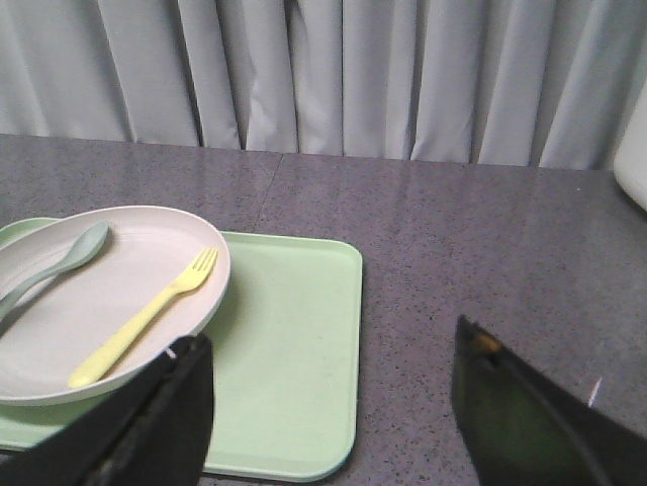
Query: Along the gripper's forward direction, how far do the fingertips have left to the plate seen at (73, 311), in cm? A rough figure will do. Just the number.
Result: 28
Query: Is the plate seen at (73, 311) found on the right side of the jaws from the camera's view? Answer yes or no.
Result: No
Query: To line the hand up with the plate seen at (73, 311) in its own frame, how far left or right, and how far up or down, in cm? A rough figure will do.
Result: 22 left; 15 down
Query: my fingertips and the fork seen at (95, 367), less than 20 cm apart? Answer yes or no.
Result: No
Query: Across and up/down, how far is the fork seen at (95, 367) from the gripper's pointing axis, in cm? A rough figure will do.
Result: 17 left; 16 down
